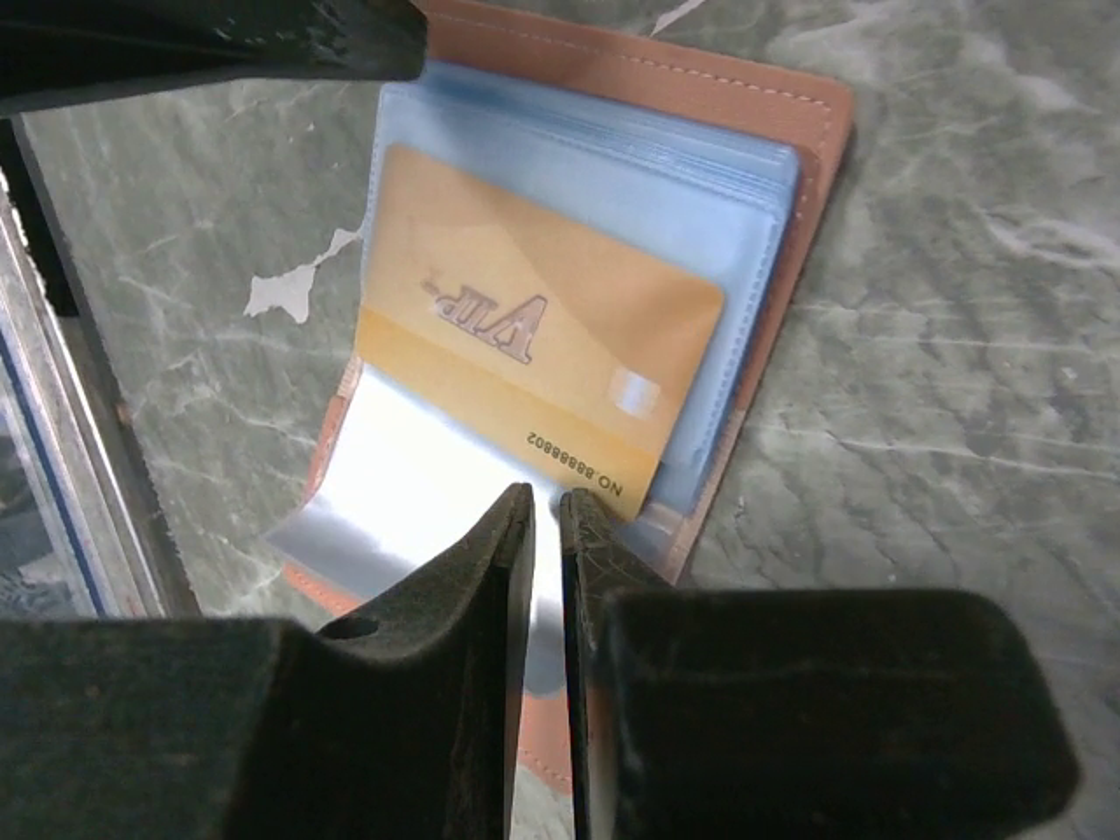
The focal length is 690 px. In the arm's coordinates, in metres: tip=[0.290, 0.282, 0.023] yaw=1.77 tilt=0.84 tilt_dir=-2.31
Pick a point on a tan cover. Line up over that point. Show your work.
Tan cover: pixel (798, 109)
Going straight down, the gripper lands at: (590, 476)
Gap right in the picture ~ 0.043 m
Gap up in the picture ~ 0.075 m
Picture right, in the arm's axes = (cos(yaw), sin(yaw)) = (cos(1.77), sin(1.77)) = (-0.198, 0.980)
Picture up, in the arm's axes = (-sin(yaw), cos(yaw)) = (-0.980, -0.198)
Move = gap right * picture right + gap up * picture up = 0.043 * (-0.198, 0.980) + 0.075 * (-0.980, -0.198) = (-0.082, 0.027) m
Goal = tip + move = (0.290, 0.282) + (-0.082, 0.027) = (0.208, 0.309) m
Length of the move = sqrt((-0.082)**2 + 0.027**2) = 0.086 m
Already lined up (within 0.02 m)? 0.086 >= 0.02, so no
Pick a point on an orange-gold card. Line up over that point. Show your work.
Orange-gold card: pixel (543, 331)
Going straight down, the gripper lands at: (590, 476)
Gap right in the picture ~ -0.004 m
Gap up in the picture ~ 0.035 m
Picture right, in the arm's axes = (cos(yaw), sin(yaw)) = (cos(1.77), sin(1.77)) = (-0.198, 0.980)
Picture up, in the arm's axes = (-sin(yaw), cos(yaw)) = (-0.980, -0.198)
Move = gap right * picture right + gap up * picture up = -0.004 * (-0.198, 0.980) + 0.035 * (-0.980, -0.198) = (-0.034, -0.011) m
Goal = tip + move = (0.290, 0.282) + (-0.034, -0.011) = (0.256, 0.271) m
Length of the move = sqrt((-0.034)**2 + (-0.011)**2) = 0.036 m
Already lined up (within 0.02 m)? 0.036 >= 0.02, so no
